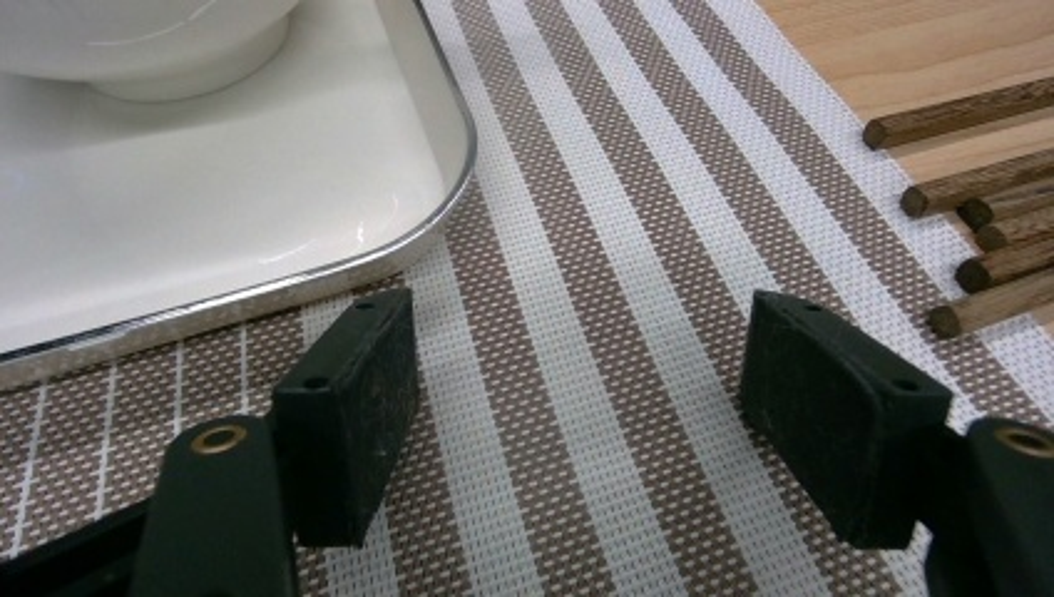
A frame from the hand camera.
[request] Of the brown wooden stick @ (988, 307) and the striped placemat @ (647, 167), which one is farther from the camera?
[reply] My answer is the striped placemat.
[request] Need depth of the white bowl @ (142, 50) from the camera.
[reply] I'd estimate 109 mm.
